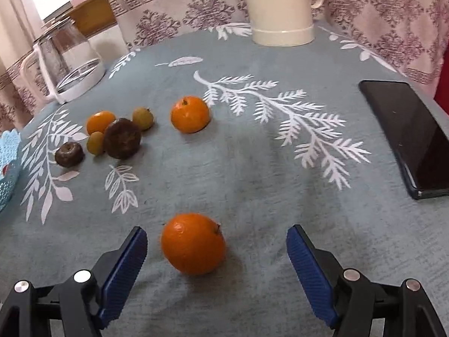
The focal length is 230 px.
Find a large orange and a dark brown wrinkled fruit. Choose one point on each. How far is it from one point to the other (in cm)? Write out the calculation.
Large orange: pixel (192, 243), depth: about 11.8 cm
Dark brown wrinkled fruit: pixel (121, 136), depth: about 22.4 cm
Difference across the image: about 11.2 cm
Depth difference = 22.4 - 11.8 = 10.6 cm
Total distance = sqrt(difference across the image^2 + depth difference^2) = sqrt(11.2^2 + 10.6^2) = 15.4 cm
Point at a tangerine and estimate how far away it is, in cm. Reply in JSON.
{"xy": [98, 120], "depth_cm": 26.1}
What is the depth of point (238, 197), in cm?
17.0
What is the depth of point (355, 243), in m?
0.121
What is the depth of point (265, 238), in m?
0.141
